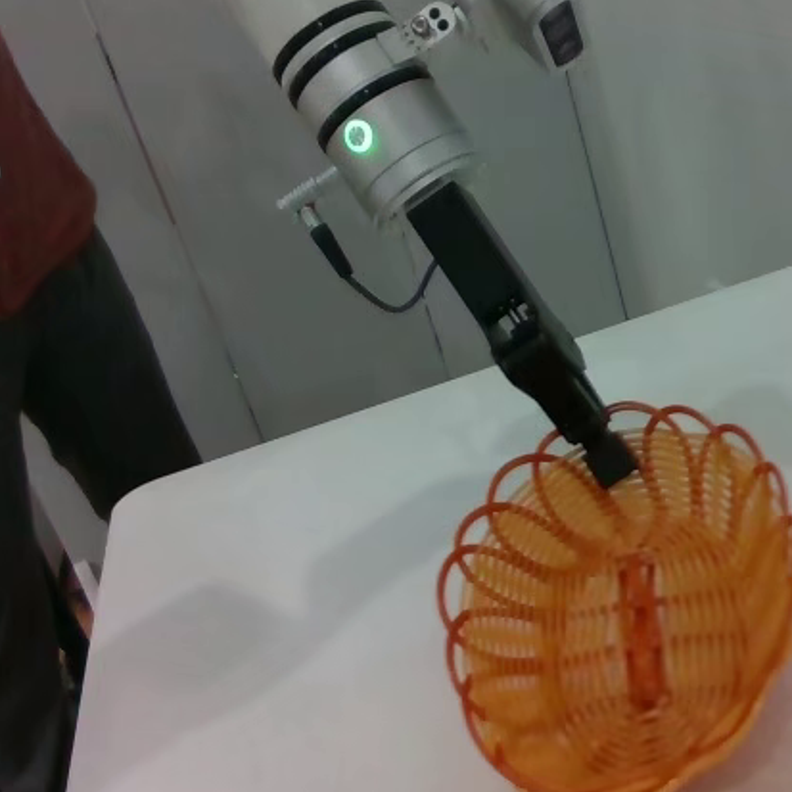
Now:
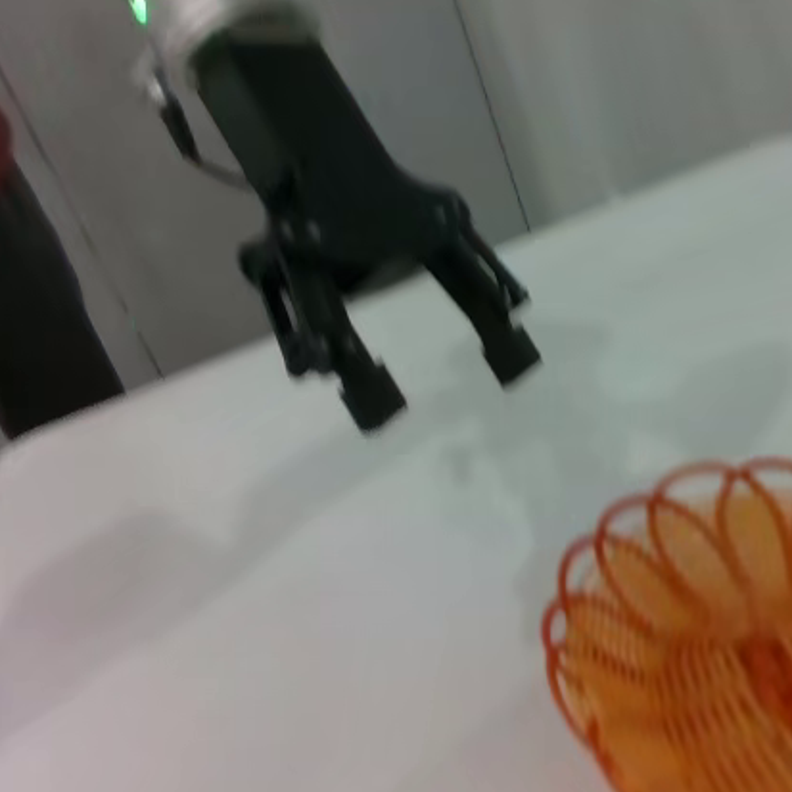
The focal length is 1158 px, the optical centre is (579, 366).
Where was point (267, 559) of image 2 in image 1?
[376, 620]
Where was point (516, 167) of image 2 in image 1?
[619, 256]
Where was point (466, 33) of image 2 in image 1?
[580, 125]
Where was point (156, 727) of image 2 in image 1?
[261, 779]
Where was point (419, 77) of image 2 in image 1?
[530, 164]
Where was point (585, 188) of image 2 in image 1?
[687, 280]
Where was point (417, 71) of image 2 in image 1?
[529, 159]
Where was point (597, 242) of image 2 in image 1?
[710, 332]
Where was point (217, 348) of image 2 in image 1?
[315, 413]
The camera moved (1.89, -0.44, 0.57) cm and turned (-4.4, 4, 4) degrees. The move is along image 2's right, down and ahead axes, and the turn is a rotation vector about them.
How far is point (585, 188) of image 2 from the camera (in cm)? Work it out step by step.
Same point in image 1: (687, 280)
Lens distortion: small
Without the rotation = (687, 280) rotated by (4.4, -4, -4) degrees = (597, 186)
Disparity in x = 597 - 585 = 12 px
Pixels from centre = 597 - 579 = 18 px
Depth = (focal length * move right - pixels from centre * move ahead) / disparity = (1158 * 1.89 - 18 * 0.57) / 12 = (2188.62 - 10.26) / 12 = 2178.36 / 12 = 181.5 cm
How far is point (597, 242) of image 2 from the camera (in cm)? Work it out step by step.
Same point in image 1: (710, 332)
Lens distortion: small
Without the rotation = (710, 332) rotated by (4.4, -4, -4) degrees = (623, 237)
Disparity in x = 623 - 597 = 26 px
Pixels from centre = 623 - 579 = 44 px
Depth = (focal length * move right - pixels from centre * move ahead) / disparity = (1158 * 1.89 - 44 * 0.57) / 26 = (2188.62 - 25.08) / 26 = 2163.54 / 26 = 83.2 cm
